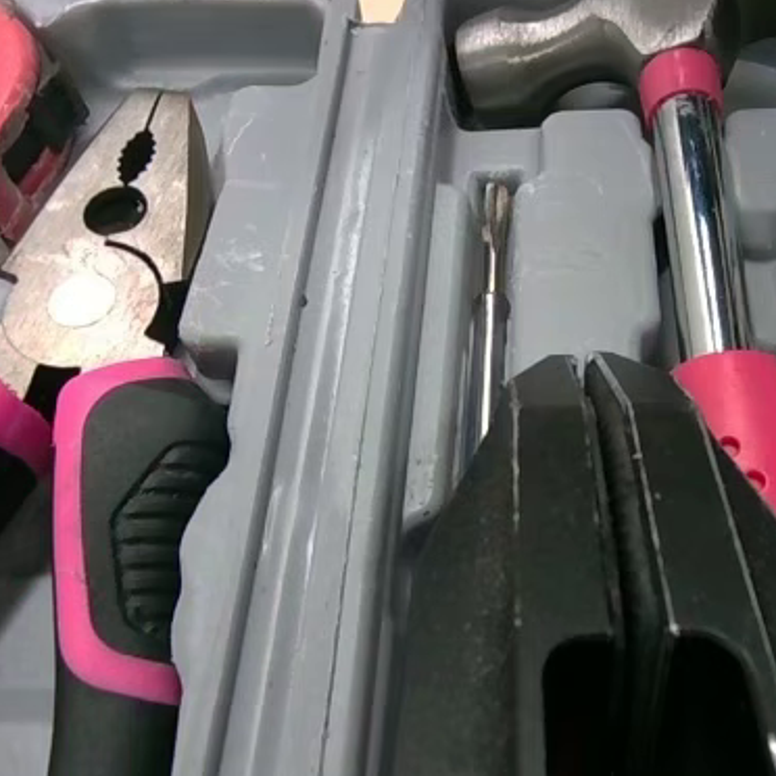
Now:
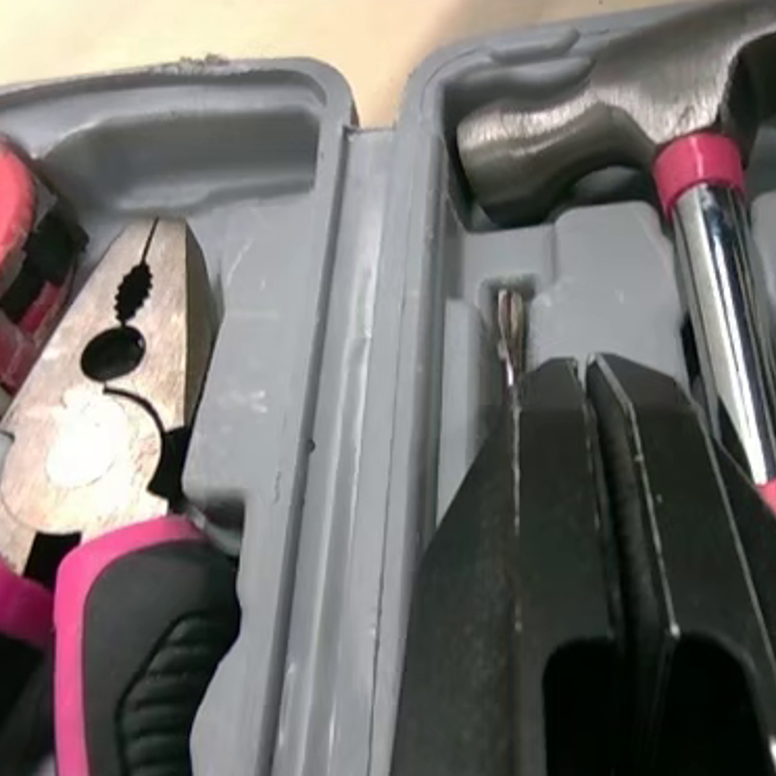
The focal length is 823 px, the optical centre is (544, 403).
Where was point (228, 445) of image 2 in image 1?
[224, 298]
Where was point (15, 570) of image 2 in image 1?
[16, 395]
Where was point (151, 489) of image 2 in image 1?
[148, 333]
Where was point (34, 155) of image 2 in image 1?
[38, 23]
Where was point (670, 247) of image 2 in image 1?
[649, 149]
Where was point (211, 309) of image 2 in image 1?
[210, 180]
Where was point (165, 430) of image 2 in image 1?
[164, 283]
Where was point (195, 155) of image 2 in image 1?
[198, 39]
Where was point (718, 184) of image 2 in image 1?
[697, 95]
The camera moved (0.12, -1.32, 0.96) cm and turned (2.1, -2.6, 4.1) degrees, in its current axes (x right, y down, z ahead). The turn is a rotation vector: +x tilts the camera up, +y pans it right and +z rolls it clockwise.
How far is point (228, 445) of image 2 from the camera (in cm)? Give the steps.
Same point in image 1: (224, 298)
Lens distortion: small
Corrected for the turn = (224, 298) rotated by (-2.1, 2.6, -4.1) degrees = (262, 351)
Shift in y = 351 − 445 = -94 px
Pixels from centre = 351 − 403 = -52 px
Depth = (focal length × move down − pixels from centre × move ahead) ÷ shift = (823 × (-1.32) − (-52) × 0.96) ÷ (-94) = (-1086.36 − (-49.92)) ÷ (-94) = -1036.44 ÷ (-94) = 11.0 cm
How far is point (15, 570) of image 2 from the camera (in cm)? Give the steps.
Same point in image 1: (16, 395)
Lens distortion: too large to triangulate
Depth by eye ≈ 10.2 cm
